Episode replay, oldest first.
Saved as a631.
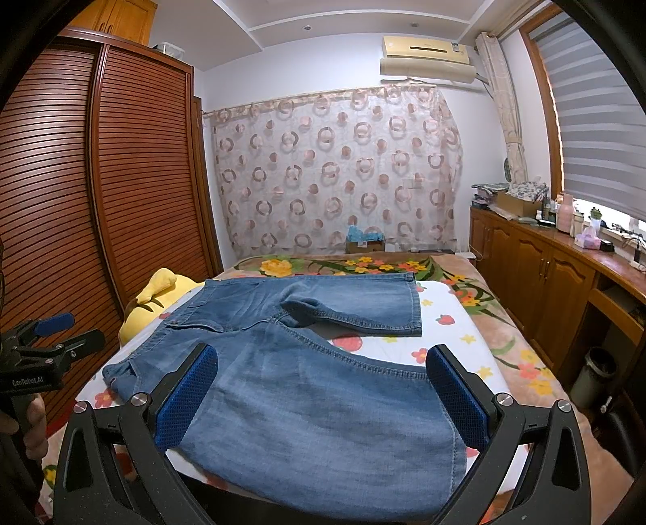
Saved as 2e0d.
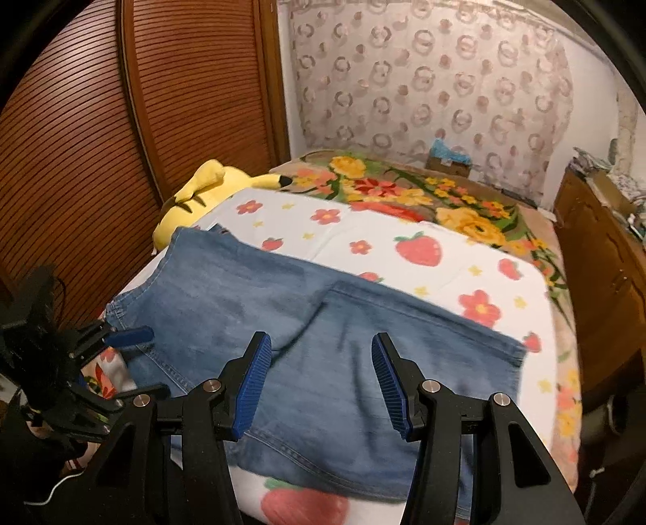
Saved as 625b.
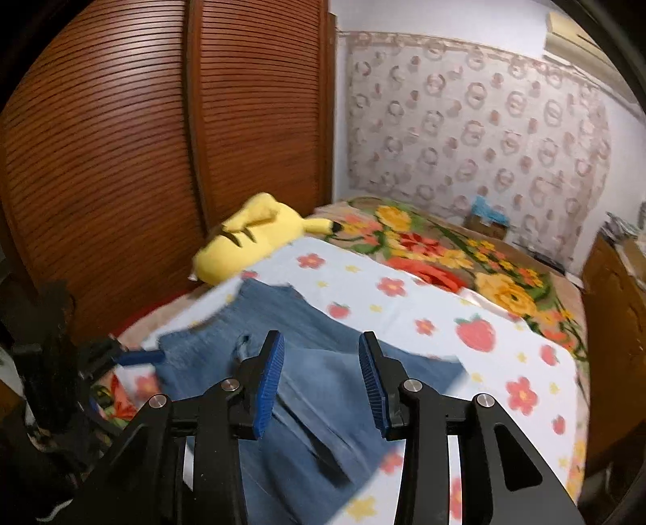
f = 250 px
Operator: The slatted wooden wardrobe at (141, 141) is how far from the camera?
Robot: The distance from the camera to the slatted wooden wardrobe at (141, 141) is 22.2 inches.
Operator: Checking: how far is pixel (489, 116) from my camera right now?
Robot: Pixel (489, 116) appears at a camera distance of 49.6 inches.
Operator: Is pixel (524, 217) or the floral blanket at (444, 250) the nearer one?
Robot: In this photo, of pixel (524, 217) and the floral blanket at (444, 250), the one closer to the camera is the floral blanket at (444, 250).
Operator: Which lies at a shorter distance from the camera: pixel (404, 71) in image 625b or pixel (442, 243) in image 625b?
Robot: In the depth comparison of pixel (404, 71) in image 625b and pixel (442, 243) in image 625b, the closer one is pixel (442, 243) in image 625b.
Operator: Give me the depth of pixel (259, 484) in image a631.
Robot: Measured from the camera, pixel (259, 484) in image a631 is 5.8 inches away.
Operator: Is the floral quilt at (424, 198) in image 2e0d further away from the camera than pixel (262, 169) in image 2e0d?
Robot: No
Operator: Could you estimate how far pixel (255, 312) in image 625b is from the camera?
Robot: From where the picture was taken, pixel (255, 312) in image 625b is about 16.1 inches away.
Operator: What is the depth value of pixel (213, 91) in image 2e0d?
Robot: The camera sees pixel (213, 91) in image 2e0d at a depth of 31.1 inches.
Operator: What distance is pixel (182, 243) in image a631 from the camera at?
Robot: Pixel (182, 243) in image a631 is at a depth of 46.2 inches.
